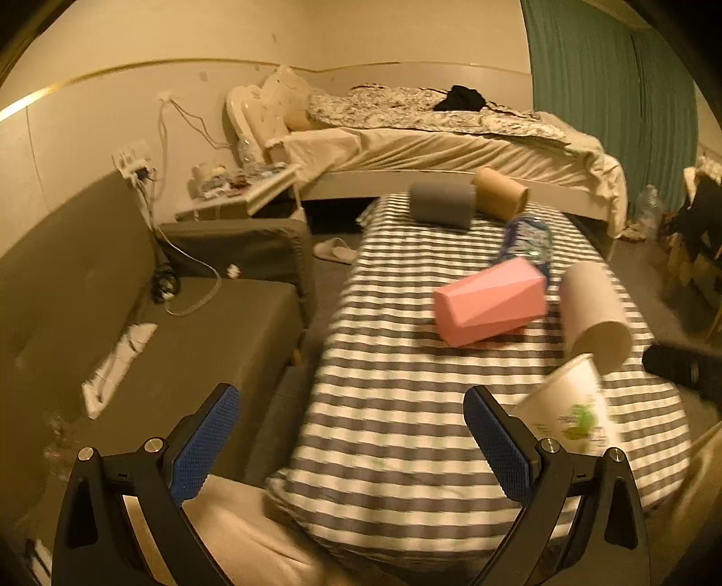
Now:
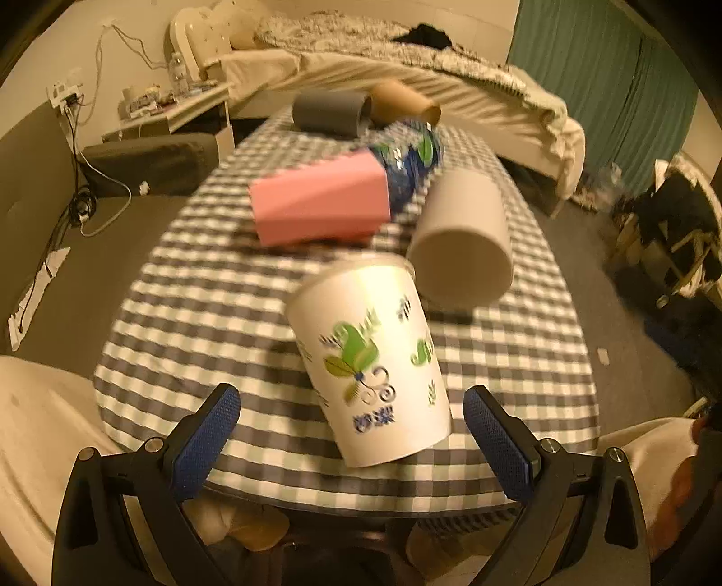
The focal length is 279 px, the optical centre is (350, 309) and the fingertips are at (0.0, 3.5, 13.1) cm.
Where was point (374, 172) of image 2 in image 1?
[536, 278]
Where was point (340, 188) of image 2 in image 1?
[516, 294]
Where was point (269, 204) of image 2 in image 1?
[468, 312]
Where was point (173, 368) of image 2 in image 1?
[400, 465]
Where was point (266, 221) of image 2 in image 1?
[465, 327]
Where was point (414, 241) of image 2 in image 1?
[574, 334]
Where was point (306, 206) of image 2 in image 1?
[493, 311]
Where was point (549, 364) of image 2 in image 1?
[654, 403]
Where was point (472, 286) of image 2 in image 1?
[609, 359]
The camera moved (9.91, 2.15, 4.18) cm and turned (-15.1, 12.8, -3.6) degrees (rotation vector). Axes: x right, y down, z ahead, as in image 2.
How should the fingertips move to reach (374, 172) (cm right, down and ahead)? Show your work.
Match in image 1: (536, 278)
Lens distortion: too large to triangulate
Depth ~ 17.4 cm
Right of the camera ~ 1.6 cm
Down from the camera ~ -9.4 cm
From the fingertips = (right, down, depth) - fingertips = (1.6, -9.4, 17.4) - (0.0, 3.5, 13.1) = (1.6, -12.9, 4.3) cm
If I closed now, would that point be between the fingertips? no
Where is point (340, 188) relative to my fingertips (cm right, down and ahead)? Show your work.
Match in image 1: (516, 294)
Lens distortion: too large to triangulate
Depth ~ 17.3 cm
Right of the camera ~ -0.7 cm
Down from the camera ~ -8.1 cm
From the fingertips = (right, down, depth) - fingertips = (-0.7, -8.1, 17.3) - (0.0, 3.5, 13.1) = (-0.7, -11.6, 4.2) cm
If I closed now, would that point be between the fingertips? no
